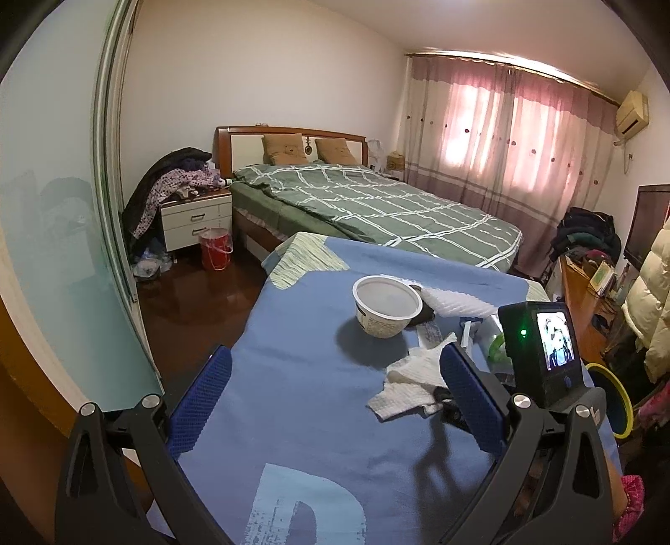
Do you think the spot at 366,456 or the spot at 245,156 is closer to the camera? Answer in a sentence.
Of the spot at 366,456 and the spot at 245,156, the shallower in depth is the spot at 366,456.
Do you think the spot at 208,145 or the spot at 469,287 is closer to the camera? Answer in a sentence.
Of the spot at 208,145 and the spot at 469,287, the shallower in depth is the spot at 469,287.
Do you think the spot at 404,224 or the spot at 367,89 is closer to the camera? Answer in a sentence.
Of the spot at 404,224 and the spot at 367,89, the shallower in depth is the spot at 404,224.
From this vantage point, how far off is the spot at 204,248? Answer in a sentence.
Along the camera's viewing axis, the spot at 204,248 is 170 centimetres out.
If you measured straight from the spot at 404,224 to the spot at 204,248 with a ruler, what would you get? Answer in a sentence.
Taking depth into account, the spot at 404,224 and the spot at 204,248 are 137 centimetres apart.
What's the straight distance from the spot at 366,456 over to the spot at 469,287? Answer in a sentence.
The distance separating the spot at 366,456 and the spot at 469,287 is roughly 40 centimetres.
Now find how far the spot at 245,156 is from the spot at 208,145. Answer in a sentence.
The spot at 208,145 and the spot at 245,156 are 37 centimetres apart.
